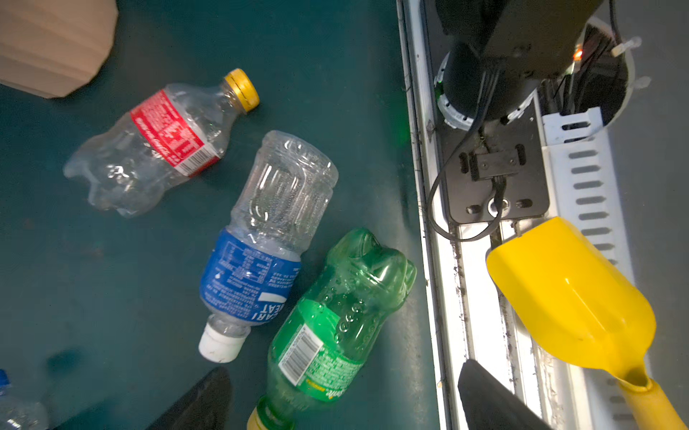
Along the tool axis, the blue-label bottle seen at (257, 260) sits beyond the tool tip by 7.2 cm.
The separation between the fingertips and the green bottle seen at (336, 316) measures 5.2 cm.
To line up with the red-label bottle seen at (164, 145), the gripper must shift left.
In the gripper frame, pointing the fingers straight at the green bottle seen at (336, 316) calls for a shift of 0.2 cm to the left and 2.2 cm down.
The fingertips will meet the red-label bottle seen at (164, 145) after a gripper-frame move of 13.7 cm to the left, 5.9 cm up and 13.5 cm forward.
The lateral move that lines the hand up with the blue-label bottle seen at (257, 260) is 5.4 cm to the left.
